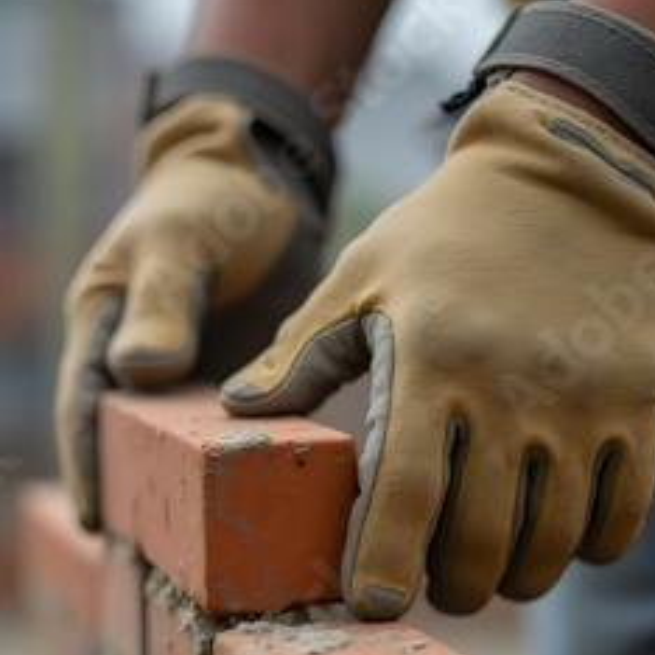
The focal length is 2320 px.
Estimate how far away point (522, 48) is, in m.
0.767
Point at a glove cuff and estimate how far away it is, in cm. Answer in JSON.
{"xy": [639, 102], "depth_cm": 74.6}
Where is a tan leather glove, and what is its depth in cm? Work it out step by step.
Location: (499, 359)
Edge pixels: (387, 617), (583, 113)
Size in the image = √((583 - 387)² + (617 - 113)²) = 541 px
True size ≈ 17.5 cm
Depth = focal length × true size / size in the image = 2320 × 17.5 / 541 = 75.0 cm
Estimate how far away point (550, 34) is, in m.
0.756
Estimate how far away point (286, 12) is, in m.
1.050
